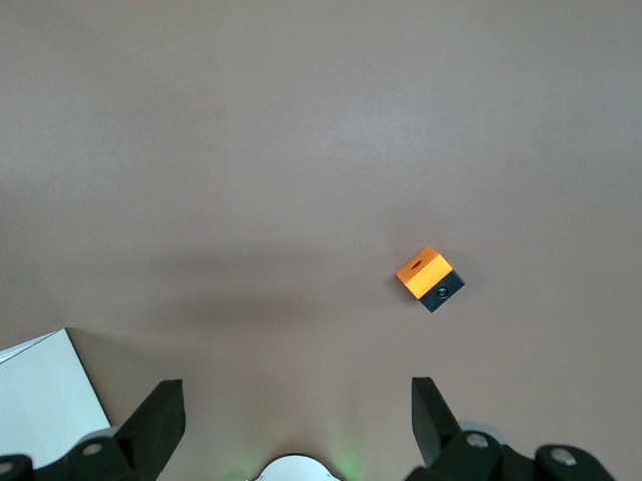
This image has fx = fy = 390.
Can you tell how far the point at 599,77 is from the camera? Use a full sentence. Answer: Looking through the camera, the point at 599,77 is about 618 mm away.
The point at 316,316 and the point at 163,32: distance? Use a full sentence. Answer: The segment joining the point at 316,316 and the point at 163,32 has a length of 521 mm.
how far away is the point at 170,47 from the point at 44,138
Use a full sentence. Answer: The distance separating the point at 44,138 and the point at 170,47 is roughly 254 mm.
